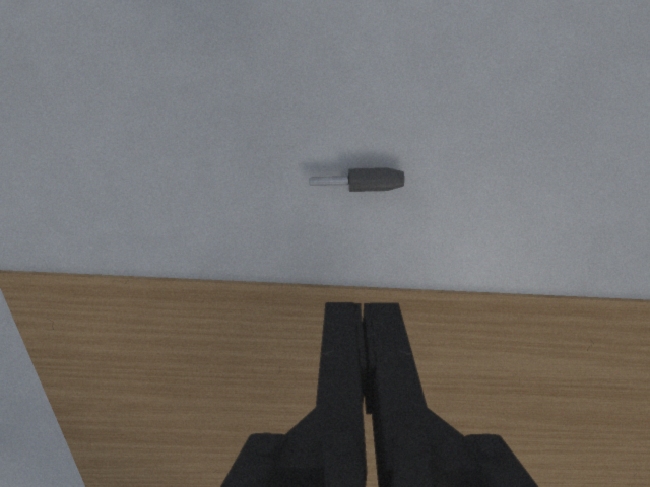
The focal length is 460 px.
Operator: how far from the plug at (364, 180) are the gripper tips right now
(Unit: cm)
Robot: 8.5
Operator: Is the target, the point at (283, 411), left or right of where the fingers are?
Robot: left
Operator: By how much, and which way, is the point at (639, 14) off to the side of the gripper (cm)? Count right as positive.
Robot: 10.8
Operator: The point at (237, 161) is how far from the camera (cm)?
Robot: 20.4
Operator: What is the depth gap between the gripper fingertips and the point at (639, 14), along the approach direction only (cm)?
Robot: 9.6
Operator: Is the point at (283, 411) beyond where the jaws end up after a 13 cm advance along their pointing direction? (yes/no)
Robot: no
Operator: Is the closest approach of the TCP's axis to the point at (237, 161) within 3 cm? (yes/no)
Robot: no
